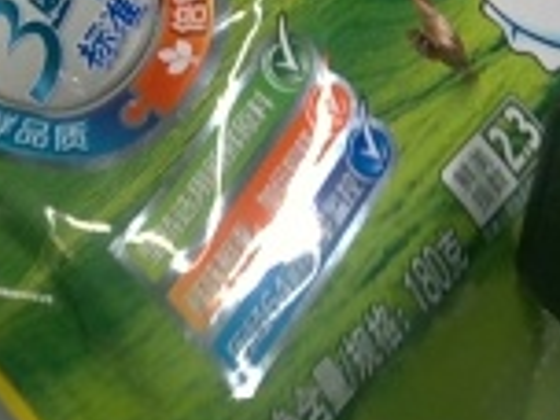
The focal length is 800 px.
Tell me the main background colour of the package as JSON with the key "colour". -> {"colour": "green"}
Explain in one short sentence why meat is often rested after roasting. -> Resting lets the juices settle so that less is lost when the meat is cut.
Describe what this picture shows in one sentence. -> It is a close-up, slightly blurry view of a shiny, mostly green plastic package with Chinese text and a label of three coloured stripes with tick marks.
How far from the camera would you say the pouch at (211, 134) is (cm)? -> around 9.4 centimeters
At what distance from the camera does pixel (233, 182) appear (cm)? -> around 9.3 centimeters
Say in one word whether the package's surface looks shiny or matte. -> Shiny
